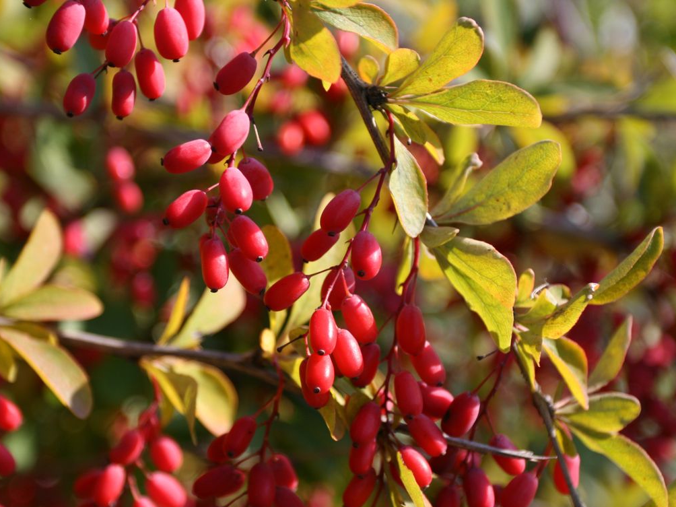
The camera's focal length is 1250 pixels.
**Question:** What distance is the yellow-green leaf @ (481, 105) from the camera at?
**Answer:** Around 22.0 cm.

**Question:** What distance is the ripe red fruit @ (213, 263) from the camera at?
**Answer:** Around 21.7 cm.

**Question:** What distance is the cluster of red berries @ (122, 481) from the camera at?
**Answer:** Around 26.9 cm.

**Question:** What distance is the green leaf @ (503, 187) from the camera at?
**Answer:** Around 22.8 cm.

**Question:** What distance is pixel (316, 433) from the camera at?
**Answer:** Around 34.6 cm.

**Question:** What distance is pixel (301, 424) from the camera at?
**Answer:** Around 34.6 cm.

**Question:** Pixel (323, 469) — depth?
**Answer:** 35.1 cm, roughly.

